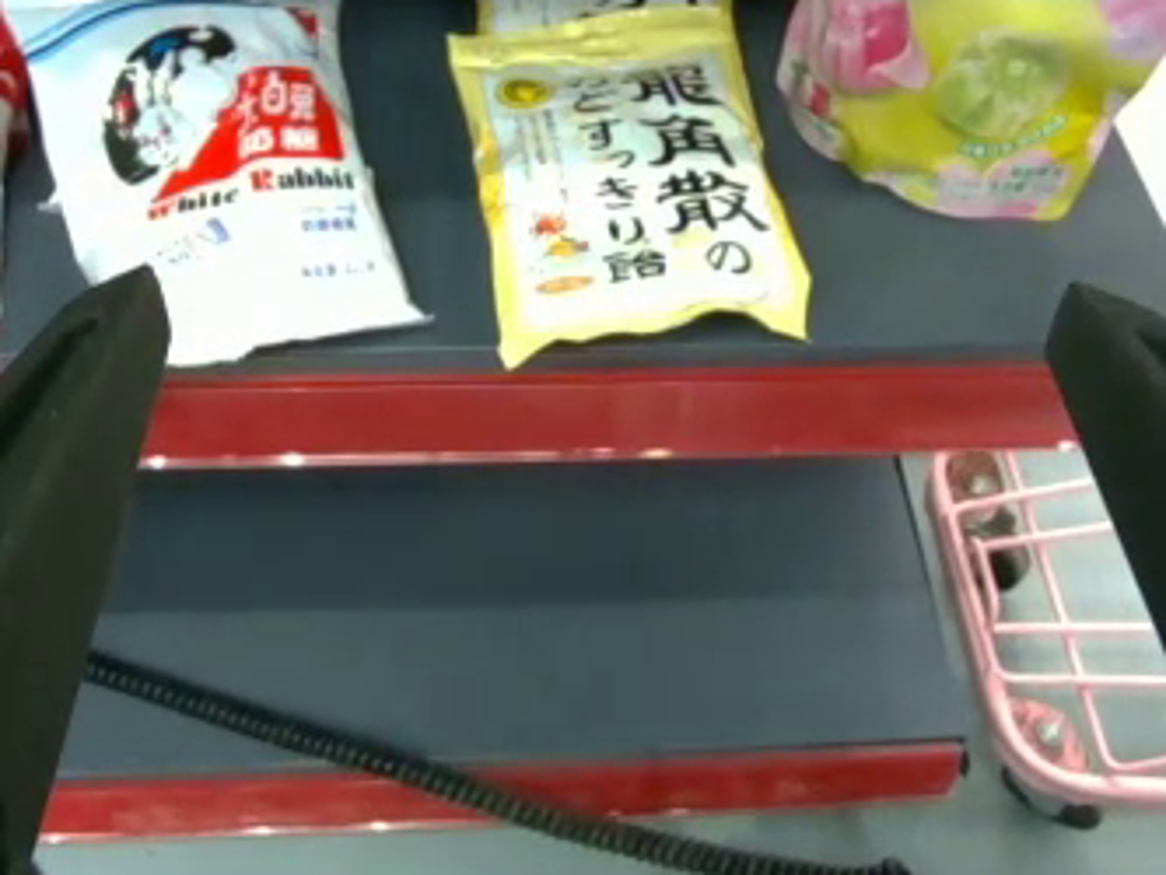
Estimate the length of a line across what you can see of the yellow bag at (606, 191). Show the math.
Actual size ≈ 11.9 cm
Opposite edges: (486, 210), (763, 167)
Apparent size = √((763 - 486)² + (210 - 167)²) = 280 px
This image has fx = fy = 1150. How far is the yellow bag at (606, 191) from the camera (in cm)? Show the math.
Depth = focal length · actual size / apparent size = 1150 · 11.9 / 280 = 48.9 cm
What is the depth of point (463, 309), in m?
0.46
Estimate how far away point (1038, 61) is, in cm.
44.8
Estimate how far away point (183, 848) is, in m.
0.79
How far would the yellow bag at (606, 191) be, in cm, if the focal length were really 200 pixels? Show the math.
Depth = focal length · actual size / apparent size = 200 · 11.9 / 280 = 8.5 cm
